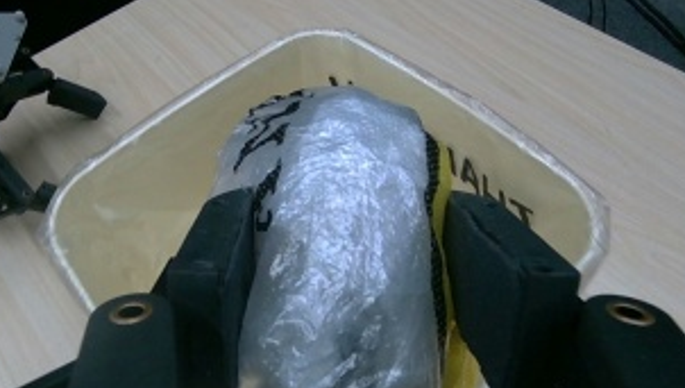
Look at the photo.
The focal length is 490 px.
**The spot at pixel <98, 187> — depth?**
7.5 in

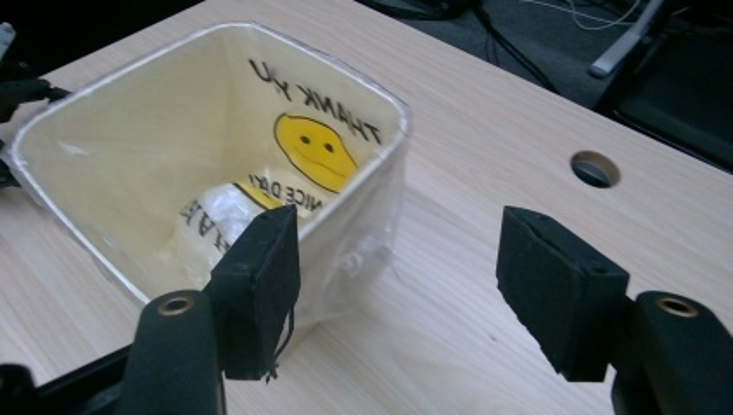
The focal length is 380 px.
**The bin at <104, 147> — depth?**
8.8 in

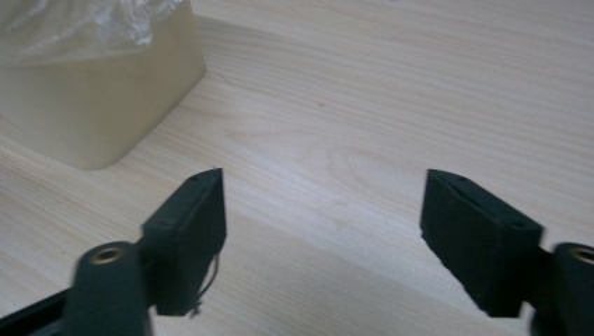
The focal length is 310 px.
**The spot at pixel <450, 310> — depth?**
6.2 in

